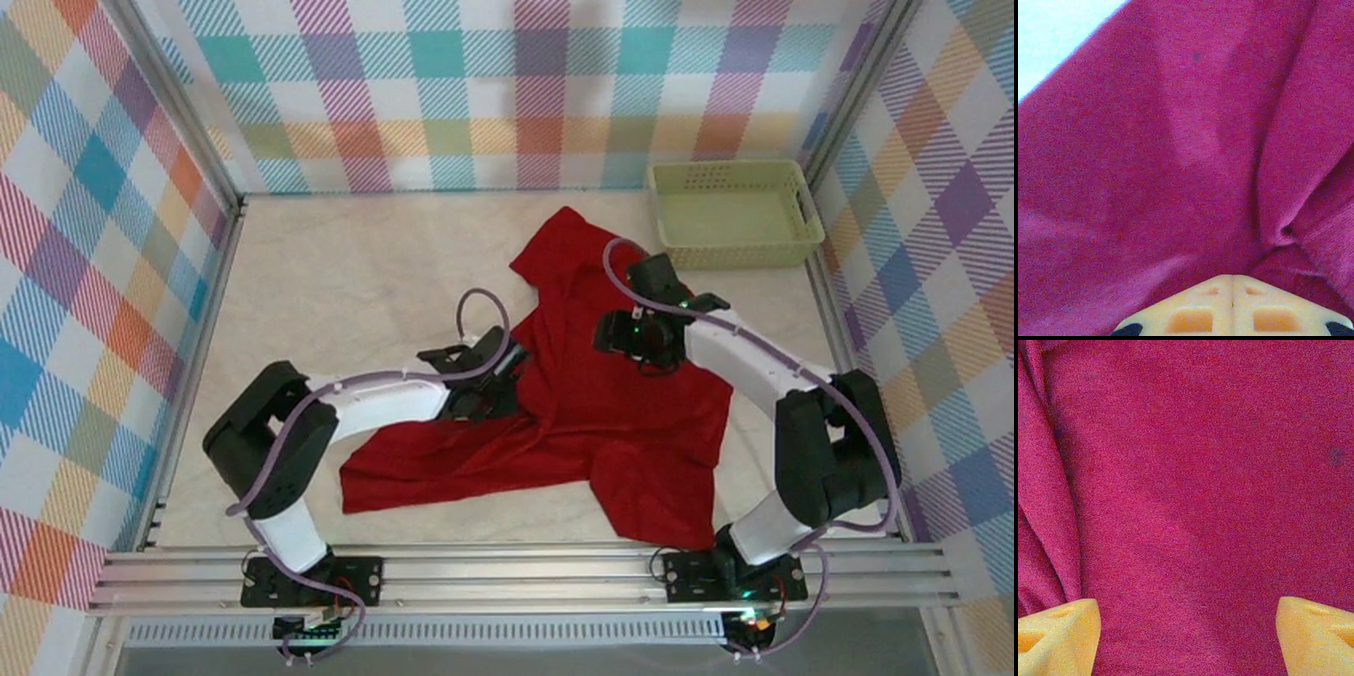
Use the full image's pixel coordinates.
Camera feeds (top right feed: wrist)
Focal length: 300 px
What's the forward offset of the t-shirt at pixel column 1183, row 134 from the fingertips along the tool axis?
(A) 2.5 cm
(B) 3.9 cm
(A)
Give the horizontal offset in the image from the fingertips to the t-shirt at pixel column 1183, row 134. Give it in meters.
Left by 0.016 m
